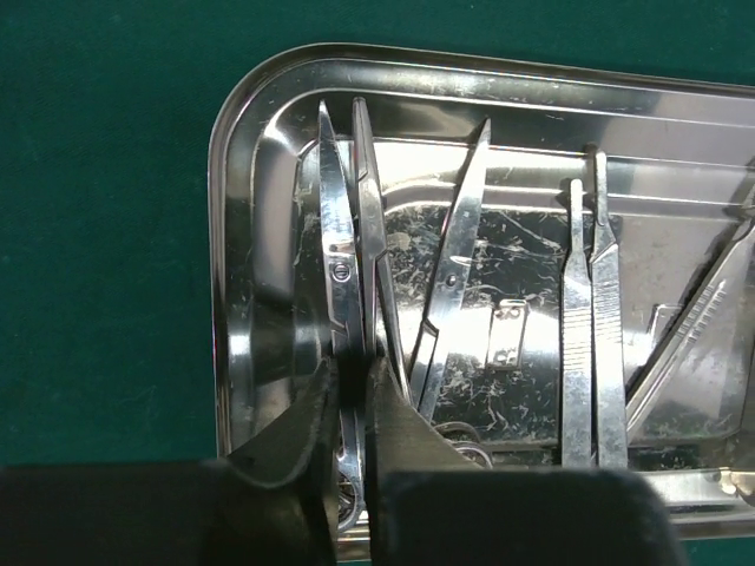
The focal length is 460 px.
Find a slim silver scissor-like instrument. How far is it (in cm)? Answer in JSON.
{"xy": [463, 221], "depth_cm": 14.0}
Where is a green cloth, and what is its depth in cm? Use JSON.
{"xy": [113, 87], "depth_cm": 12.1}
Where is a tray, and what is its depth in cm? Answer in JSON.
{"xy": [677, 138], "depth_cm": 14.4}
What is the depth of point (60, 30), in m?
0.116
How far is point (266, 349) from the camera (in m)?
0.145
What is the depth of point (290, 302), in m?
0.142
